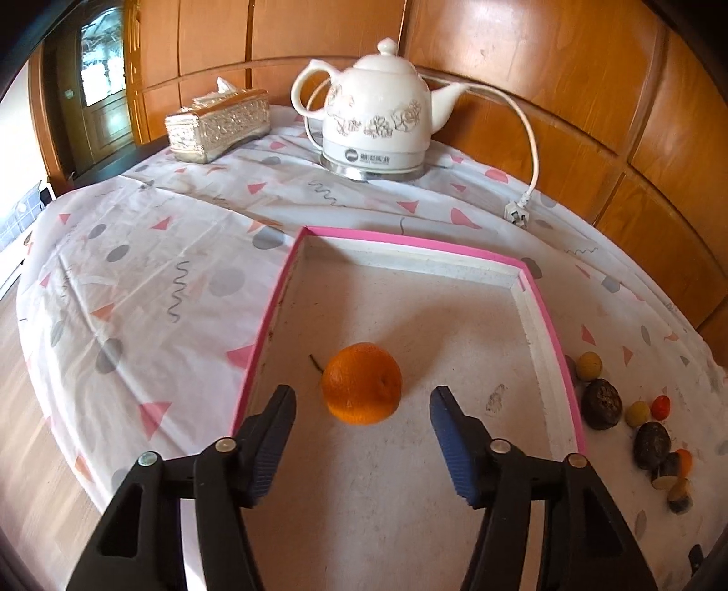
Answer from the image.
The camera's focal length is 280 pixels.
> Need depth of the point at [535, 272] from the camera.
9.8 inches
> I'm trying to figure out how much farther back the point at [454, 169] is than the point at [587, 441]. Any idea?
9.2 inches
> What's the depth of the point at [534, 192] in this frame?
13.2 inches
> The point at [484, 110] closer than 20 inches to the lens?
yep
> Are the camera and the point at [513, 238] separated by more than 20 inches?
nope
